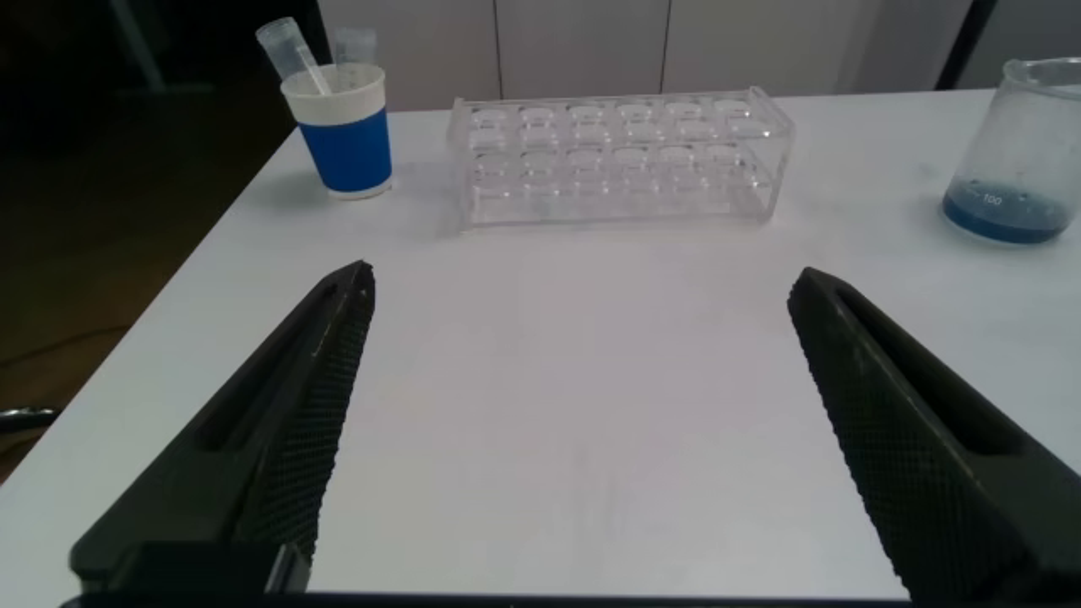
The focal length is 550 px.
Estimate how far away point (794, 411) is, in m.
0.28
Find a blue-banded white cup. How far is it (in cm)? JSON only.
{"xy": [340, 117], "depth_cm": 40.6}
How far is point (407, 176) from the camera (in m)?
0.49
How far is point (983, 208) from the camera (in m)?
0.37
